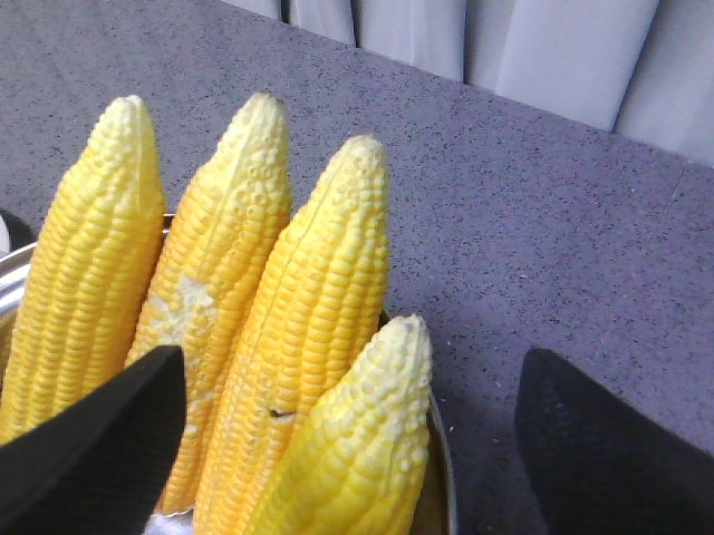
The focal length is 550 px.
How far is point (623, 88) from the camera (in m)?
0.406
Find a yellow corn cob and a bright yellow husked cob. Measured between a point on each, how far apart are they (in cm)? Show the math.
Yellow corn cob: at (95, 255), depth ≈ 19.7 cm
Bright yellow husked cob: at (234, 206), depth ≈ 19.1 cm
Offset in the image plane ≈ 5.4 cm
Depth offset = 19.7 − 19.1 = 0.6 cm
Total distance = √(offset in the image plane² + depth offset²) = √(5.4² + 0.6²) = 5.4 cm
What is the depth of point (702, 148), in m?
0.409
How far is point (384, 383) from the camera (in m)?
0.146
